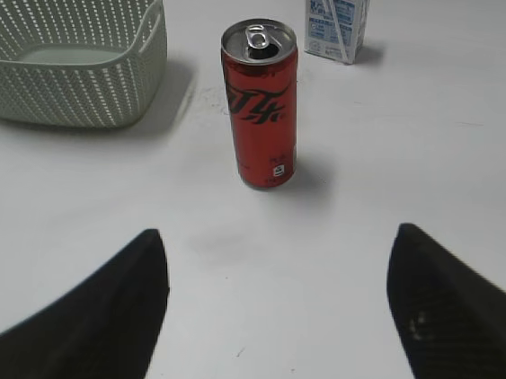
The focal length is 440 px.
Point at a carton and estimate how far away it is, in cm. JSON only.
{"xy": [337, 14], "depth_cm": 50.0}
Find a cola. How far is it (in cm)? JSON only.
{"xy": [260, 103], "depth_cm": 34.2}
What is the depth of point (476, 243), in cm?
37.4
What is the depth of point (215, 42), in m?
0.586
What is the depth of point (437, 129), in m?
0.462
